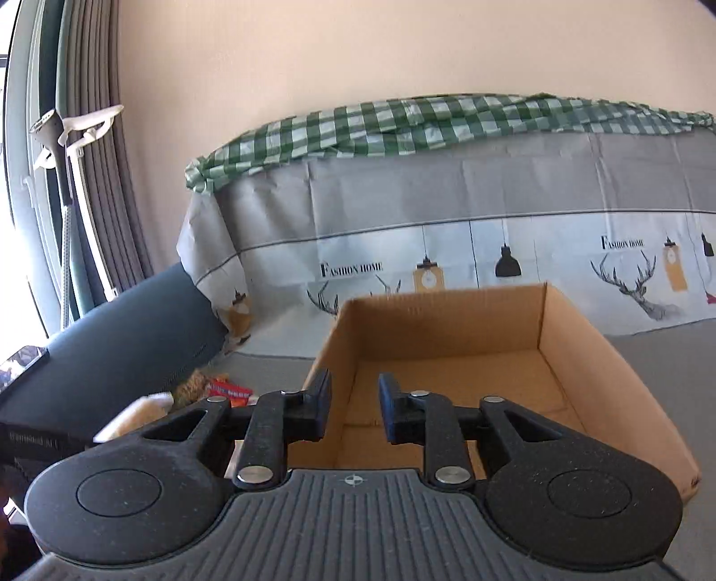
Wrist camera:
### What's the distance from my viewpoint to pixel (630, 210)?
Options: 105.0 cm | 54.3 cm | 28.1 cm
54.3 cm

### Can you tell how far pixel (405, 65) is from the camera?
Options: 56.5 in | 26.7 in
26.7 in

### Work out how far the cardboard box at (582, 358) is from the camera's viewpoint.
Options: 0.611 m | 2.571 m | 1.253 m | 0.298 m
0.298 m

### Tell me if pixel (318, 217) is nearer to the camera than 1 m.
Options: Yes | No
Yes

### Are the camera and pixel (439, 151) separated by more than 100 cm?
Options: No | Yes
No

